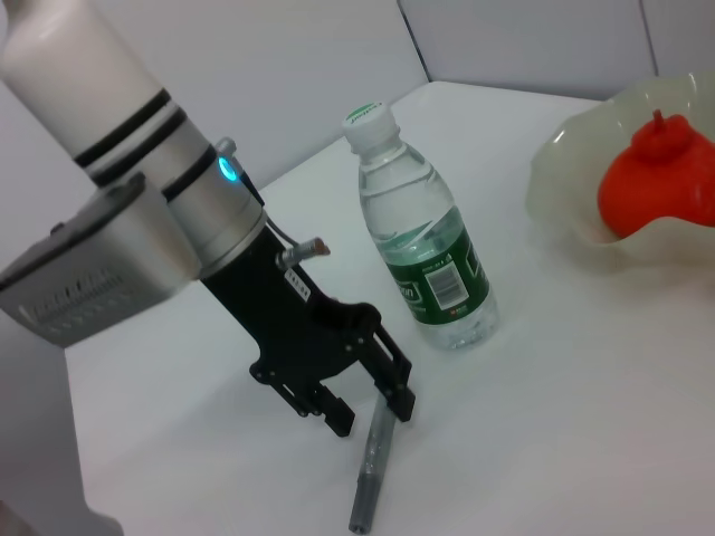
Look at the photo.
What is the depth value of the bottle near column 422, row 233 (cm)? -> I'd estimate 42.8 cm.
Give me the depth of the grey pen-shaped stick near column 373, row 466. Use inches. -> Approximately 16.3 in.
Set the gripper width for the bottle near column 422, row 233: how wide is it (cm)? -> 5.8 cm, roughly.
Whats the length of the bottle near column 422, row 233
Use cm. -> I make the bottle near column 422, row 233 about 18.2 cm.
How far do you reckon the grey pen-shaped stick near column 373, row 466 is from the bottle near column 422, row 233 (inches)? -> 5.8 in
